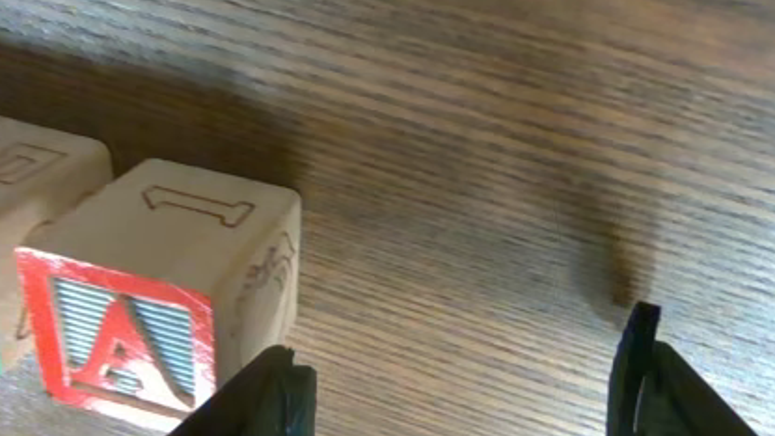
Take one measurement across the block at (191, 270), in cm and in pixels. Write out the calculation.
Real size ≈ 4.8 cm
Edge pixels: (43, 373), (297, 197)
Apparent size = sqrt((297 - 43)^2 + (373 - 197)^2) = 309 px
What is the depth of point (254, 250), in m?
0.09
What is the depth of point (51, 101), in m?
0.11
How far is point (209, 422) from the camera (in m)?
0.07
